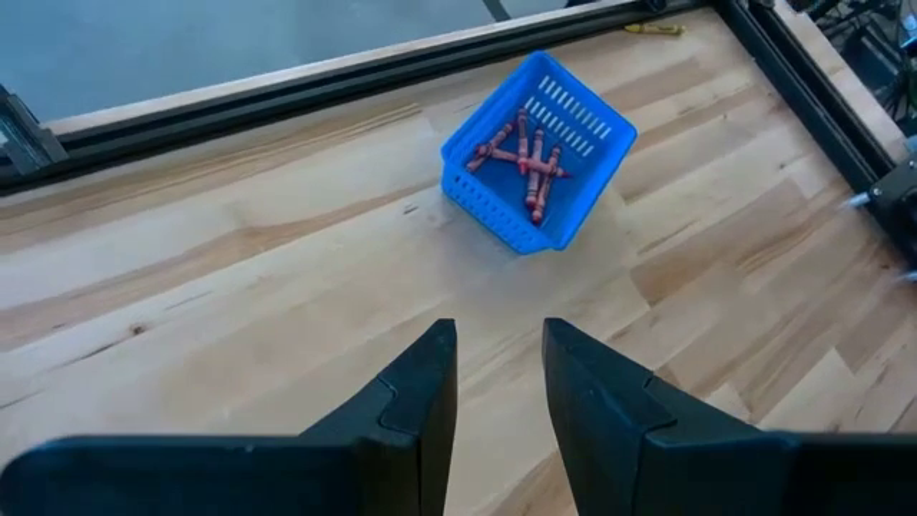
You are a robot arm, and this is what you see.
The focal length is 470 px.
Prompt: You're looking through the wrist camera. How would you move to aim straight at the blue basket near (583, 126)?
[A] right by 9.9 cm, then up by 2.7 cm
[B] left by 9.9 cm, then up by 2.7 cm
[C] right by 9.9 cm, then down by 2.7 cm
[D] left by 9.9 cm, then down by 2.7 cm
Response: [A] right by 9.9 cm, then up by 2.7 cm

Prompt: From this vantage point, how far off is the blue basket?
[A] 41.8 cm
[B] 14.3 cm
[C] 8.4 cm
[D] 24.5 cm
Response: [A] 41.8 cm

